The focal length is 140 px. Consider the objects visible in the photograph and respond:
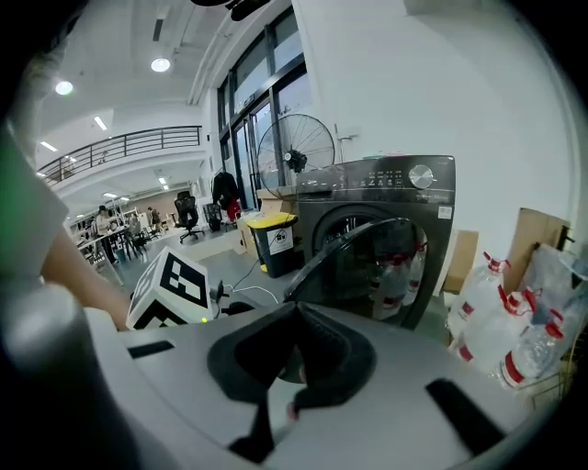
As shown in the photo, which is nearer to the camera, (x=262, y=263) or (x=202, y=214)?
(x=262, y=263)

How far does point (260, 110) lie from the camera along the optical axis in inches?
80.32

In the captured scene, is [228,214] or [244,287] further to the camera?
[228,214]

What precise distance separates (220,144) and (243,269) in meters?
4.030

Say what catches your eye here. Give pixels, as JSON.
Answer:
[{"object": "tall glass windows", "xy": [261, 100]}]

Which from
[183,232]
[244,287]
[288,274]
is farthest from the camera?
[183,232]

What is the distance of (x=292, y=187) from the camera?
170.9 centimetres

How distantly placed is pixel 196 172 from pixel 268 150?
15.889 feet

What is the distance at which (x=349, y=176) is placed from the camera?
17.04 inches

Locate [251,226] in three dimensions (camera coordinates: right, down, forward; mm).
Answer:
(-389, -74, 1148)

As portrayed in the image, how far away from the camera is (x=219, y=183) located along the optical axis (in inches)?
111.64

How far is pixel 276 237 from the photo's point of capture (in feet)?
3.858

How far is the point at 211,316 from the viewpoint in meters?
0.113

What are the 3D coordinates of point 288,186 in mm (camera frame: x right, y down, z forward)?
(-112, -611, 1702)

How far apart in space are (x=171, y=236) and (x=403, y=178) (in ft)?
18.444

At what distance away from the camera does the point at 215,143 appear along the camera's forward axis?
3321 mm

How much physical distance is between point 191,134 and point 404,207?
20.215 ft

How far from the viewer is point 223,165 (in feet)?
11.881
